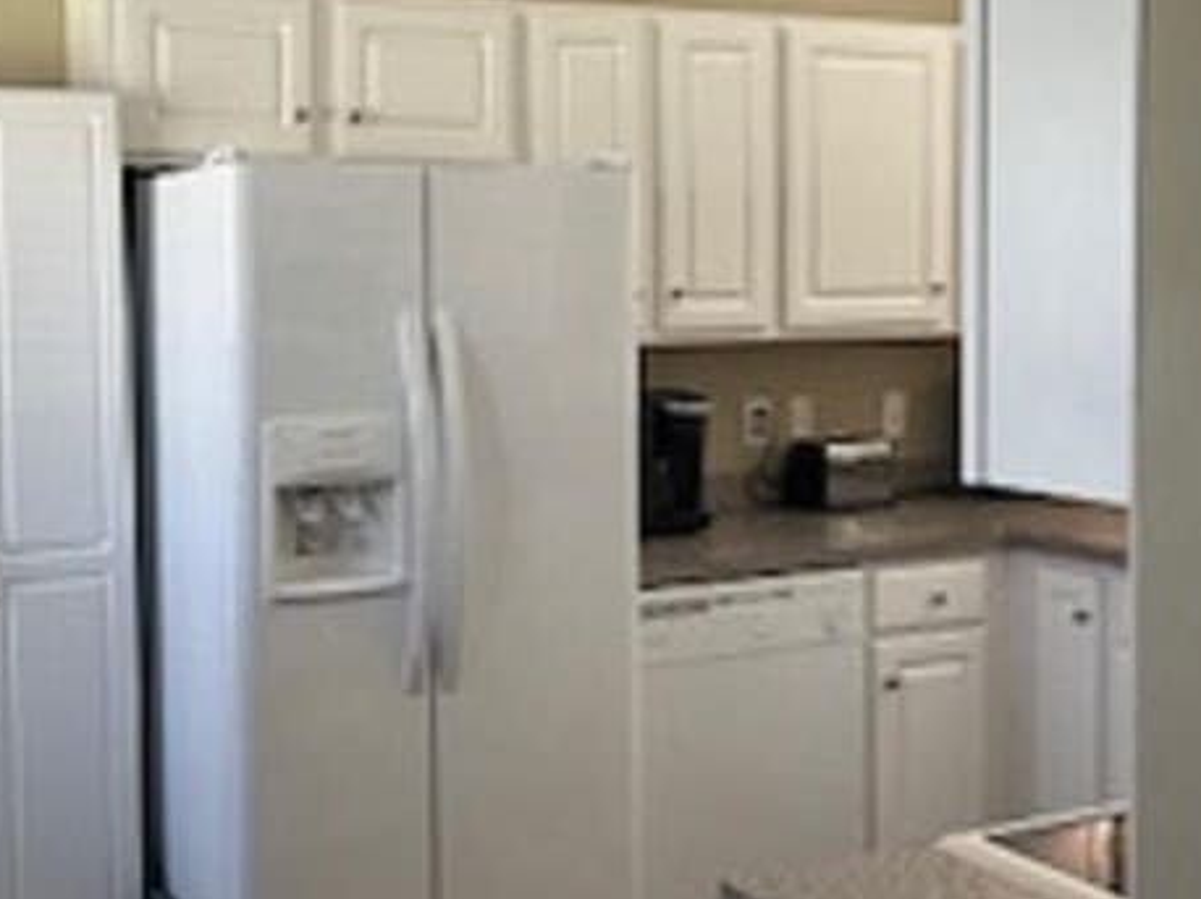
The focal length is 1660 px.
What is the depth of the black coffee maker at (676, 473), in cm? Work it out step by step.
Edge pixels: (676, 389), (676, 537)
True size ≈ 35.3 cm
Size in pixels = 537 - 389 = 148 px
Distance = focal length · true size / size in pixels = 1660 · 35.3 / 148 = 395.9 cm
